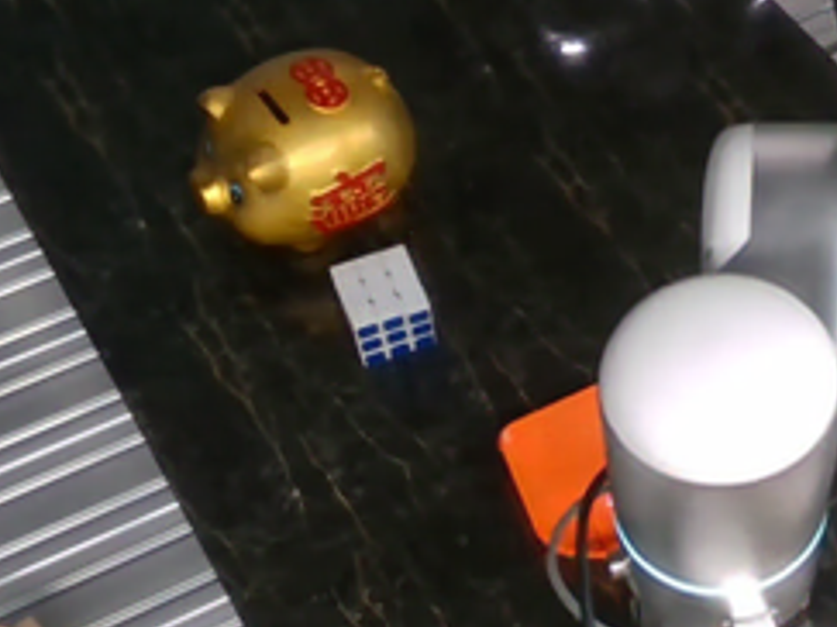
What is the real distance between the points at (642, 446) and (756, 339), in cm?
6.0
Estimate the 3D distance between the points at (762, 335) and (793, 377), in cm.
2.0
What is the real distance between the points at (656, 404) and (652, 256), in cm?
6.4
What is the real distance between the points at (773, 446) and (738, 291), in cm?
6.0
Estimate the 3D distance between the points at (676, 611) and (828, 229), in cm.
19.4
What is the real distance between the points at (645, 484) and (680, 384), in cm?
6.4
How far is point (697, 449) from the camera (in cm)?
58.8
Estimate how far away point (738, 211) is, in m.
0.672
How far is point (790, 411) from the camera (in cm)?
58.4
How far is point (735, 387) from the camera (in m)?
0.581
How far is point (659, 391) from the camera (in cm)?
58.4
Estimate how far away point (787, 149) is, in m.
0.698
